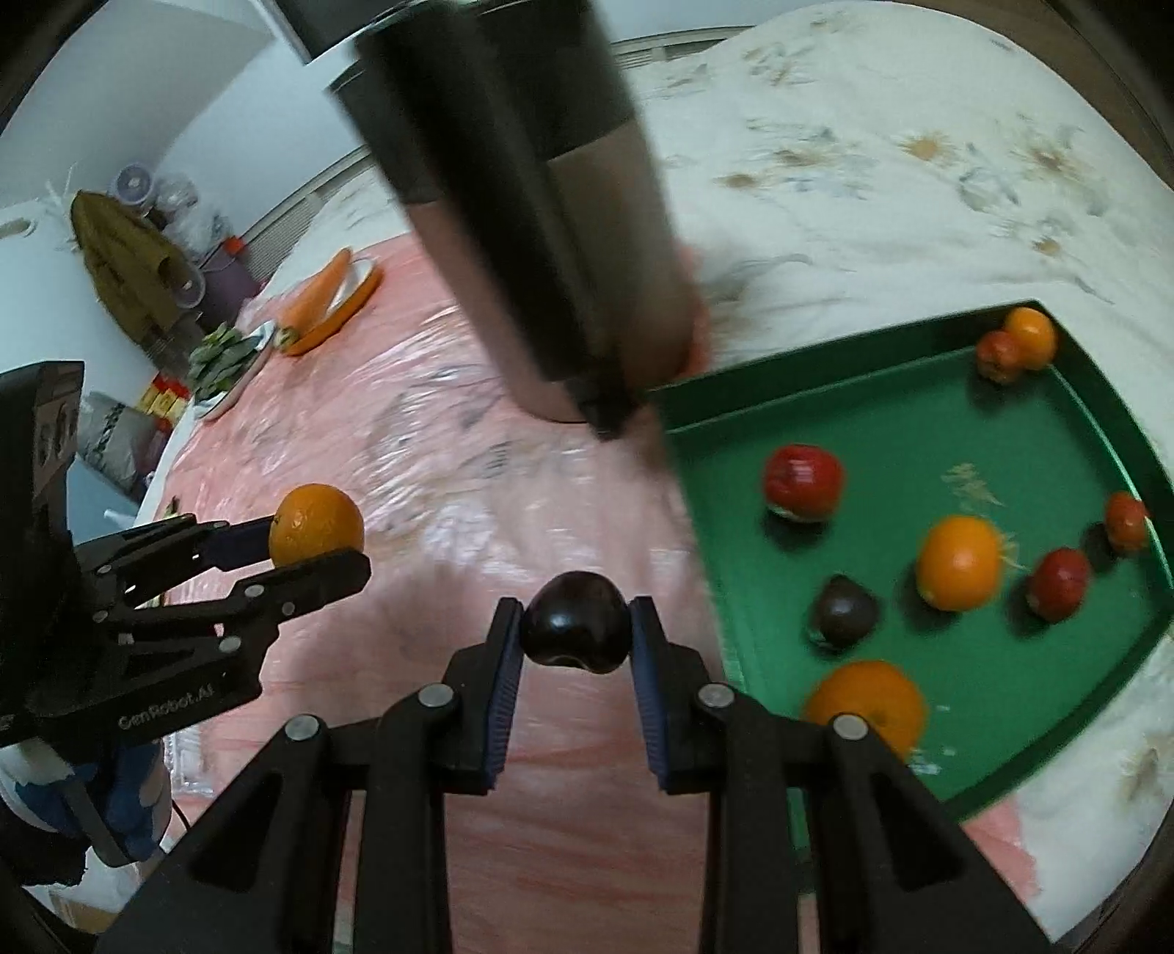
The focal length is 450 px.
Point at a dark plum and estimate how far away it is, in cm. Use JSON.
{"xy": [575, 619], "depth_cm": 10.6}
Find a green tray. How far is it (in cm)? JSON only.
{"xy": [749, 515], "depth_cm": 19.2}
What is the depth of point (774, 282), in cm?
26.0
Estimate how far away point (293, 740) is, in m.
0.059
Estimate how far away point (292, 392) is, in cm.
40.7
